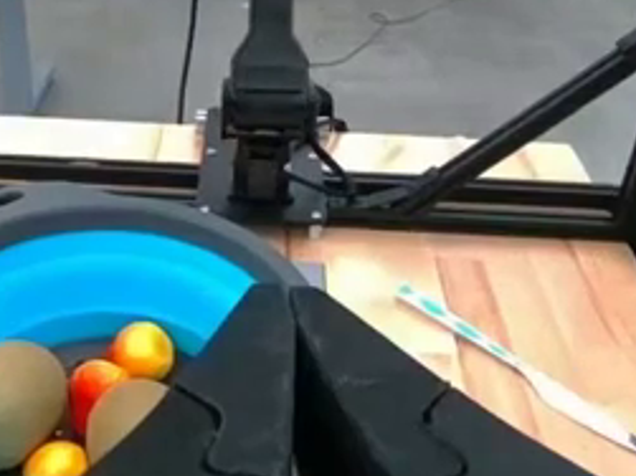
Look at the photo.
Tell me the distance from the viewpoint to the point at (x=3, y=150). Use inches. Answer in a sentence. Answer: From the lens, the point at (x=3, y=150) is about 34.0 in away.
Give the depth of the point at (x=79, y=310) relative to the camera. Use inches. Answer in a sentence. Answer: Measured from the camera, the point at (x=79, y=310) is 16.5 in away.
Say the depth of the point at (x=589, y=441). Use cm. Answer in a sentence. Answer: From where the picture was taken, the point at (x=589, y=441) is about 64.0 cm away.
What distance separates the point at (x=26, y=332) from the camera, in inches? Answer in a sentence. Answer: The distance from the camera to the point at (x=26, y=332) is 16.1 in.
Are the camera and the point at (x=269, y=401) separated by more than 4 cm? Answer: Yep
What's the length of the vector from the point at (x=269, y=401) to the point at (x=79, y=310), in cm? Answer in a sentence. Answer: In the real scene, the point at (x=269, y=401) and the point at (x=79, y=310) are separated by 36.6 cm, point to point.
